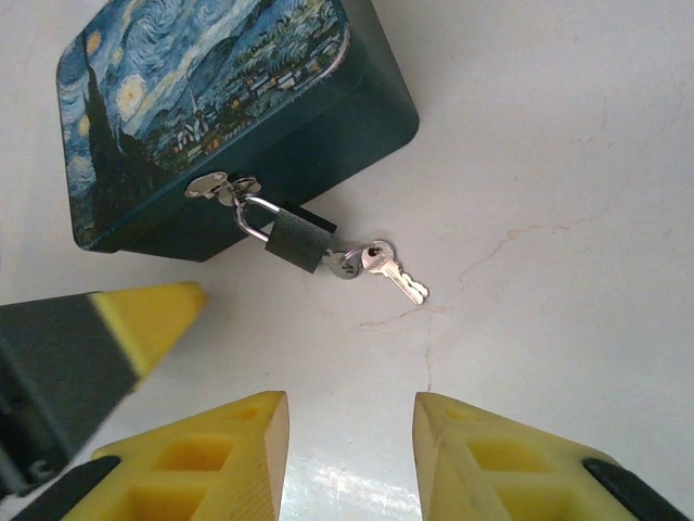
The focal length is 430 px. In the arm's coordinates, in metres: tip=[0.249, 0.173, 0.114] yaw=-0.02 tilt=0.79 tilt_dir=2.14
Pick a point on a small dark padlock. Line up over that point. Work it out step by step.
Small dark padlock: at (299, 239)
Going straight down, the gripper lands at: (468, 374)
Error right in the image ≈ -0.071 m
Error up in the image ≈ 0.062 m
Image right, in the arm's axes = (cos(yaw), sin(yaw)) = (cos(-0.02), sin(-0.02)) = (1.000, -0.020)
Image up, in the arm's axes = (-sin(yaw), cos(yaw)) = (0.020, 1.000)
Move = error right · image right + error up · image up = -0.071 · (1.000, -0.020) + 0.062 · (0.020, 1.000) = (-0.070, 0.063) m
Goal = tip + move = (0.249, 0.173) + (-0.070, 0.063) = (0.179, 0.236) m
Length of the move = √((-0.070)² + 0.063²) = 0.094 m
Already lined up (within 0.02 m)? 0.094 ≥ 0.02, so no
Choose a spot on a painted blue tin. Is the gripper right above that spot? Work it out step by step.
Painted blue tin: at (217, 119)
Going straight down, the gripper lands at: (468, 374)
Error right in the image ≈ -0.076 m
Error up in the image ≈ 0.101 m
Image right, in the arm's axes = (cos(yaw), sin(yaw)) = (cos(-0.02), sin(-0.02)) = (1.000, -0.020)
Image up, in the arm's axes = (-sin(yaw), cos(yaw)) = (0.020, 1.000)
Move = error right · image right + error up · image up = -0.076 · (1.000, -0.020) + 0.101 · (0.020, 1.000) = (-0.074, 0.103) m
Goal = tip + move = (0.249, 0.173) + (-0.074, 0.103) = (0.175, 0.276) m
Length of the move = √((-0.074)² + 0.103²) = 0.127 m
Lined up (within 0.02 m)? 0.127 ≥ 0.02, so no
